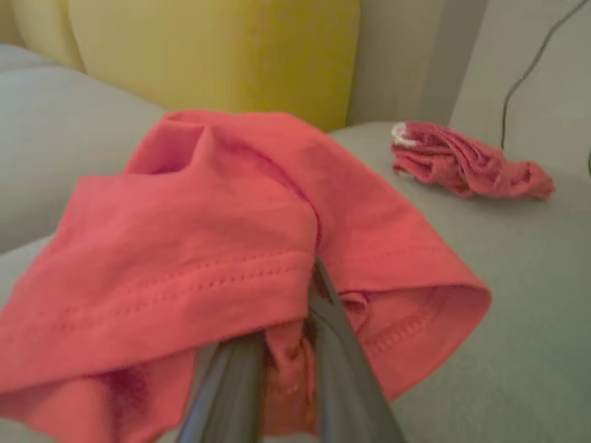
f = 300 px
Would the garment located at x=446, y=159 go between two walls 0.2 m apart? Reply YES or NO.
YES
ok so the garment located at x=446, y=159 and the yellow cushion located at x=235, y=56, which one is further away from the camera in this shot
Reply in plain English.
The yellow cushion lies farther out.
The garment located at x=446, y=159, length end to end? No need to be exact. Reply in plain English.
Roughly 0.20 m at its longest.
